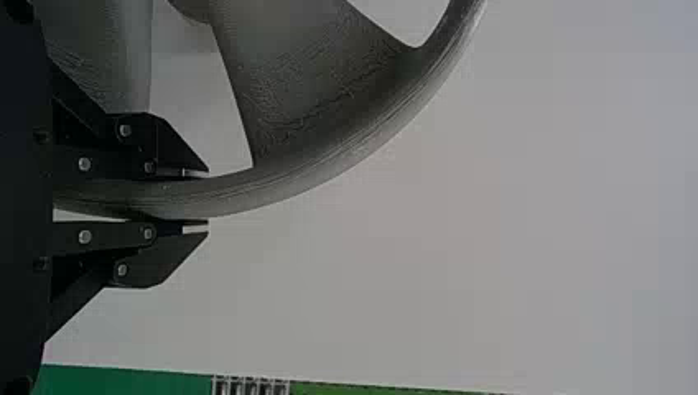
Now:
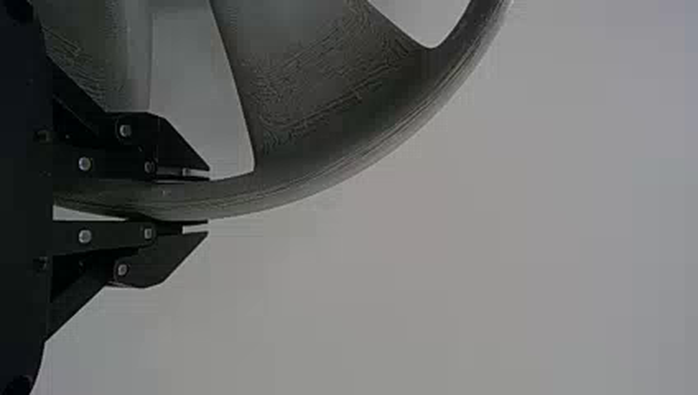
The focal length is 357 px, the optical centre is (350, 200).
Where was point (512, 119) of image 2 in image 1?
[451, 148]
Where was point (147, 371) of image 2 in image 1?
[161, 347]
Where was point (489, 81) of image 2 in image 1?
[432, 118]
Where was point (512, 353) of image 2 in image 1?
[453, 331]
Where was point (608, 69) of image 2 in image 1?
[524, 110]
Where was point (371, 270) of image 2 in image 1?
[340, 266]
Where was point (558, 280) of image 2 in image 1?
[488, 274]
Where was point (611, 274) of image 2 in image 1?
[530, 268]
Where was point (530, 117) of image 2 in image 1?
[465, 146]
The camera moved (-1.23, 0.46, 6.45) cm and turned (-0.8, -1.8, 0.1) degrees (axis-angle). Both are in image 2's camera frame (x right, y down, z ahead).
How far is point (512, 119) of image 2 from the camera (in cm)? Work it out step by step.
In image 1: (451, 148)
Lens distortion: small
Without the rotation = (451, 148) rotated by (0.8, 1.8, -0.1) degrees = (463, 142)
Parallax in x = 463 - 512 = -49 px
Pixels from centre = 463 - 350 = 113 px
Depth = (focal length * move right - pixels from centre * move ahead) / parallax = (357 * (-1.23) - 113 * 6.45) / (-49) = (-439.11 - 728.85) / (-49) = -1167.96 / (-49) = 23.8 cm
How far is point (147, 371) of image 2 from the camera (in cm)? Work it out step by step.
In image 1: (161, 347)
Lens distortion: small
Without the rotation = (161, 347) rotated by (0.8, 1.8, -0.1) degrees = (176, 339)
Parallax in y = 339 - 371 = -32 px
Pixels from centre = 339 - 200 = 139 px
Depth = (focal length * move down - pixels from centre * move ahead) / parallax = (357 * 0.46 - 139 * 6.45) / (-32) = (164.22 - 896.55) / (-32) = -732.33 / (-32) = 22.9 cm
